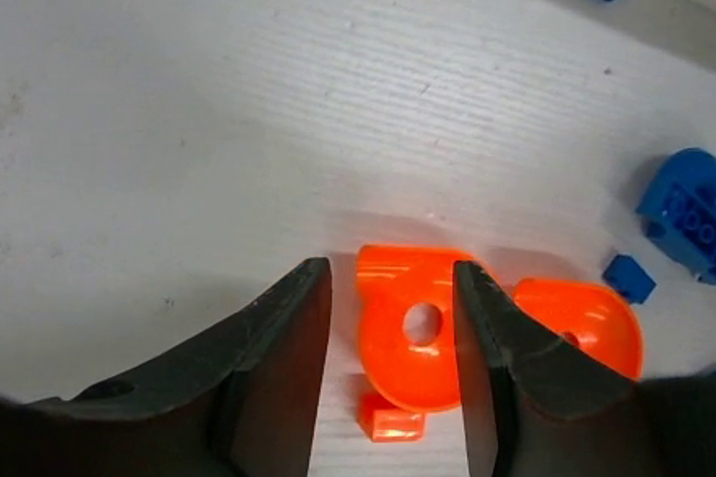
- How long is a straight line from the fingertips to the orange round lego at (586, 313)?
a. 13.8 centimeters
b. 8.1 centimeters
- b
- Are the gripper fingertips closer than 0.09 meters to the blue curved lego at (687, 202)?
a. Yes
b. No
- b
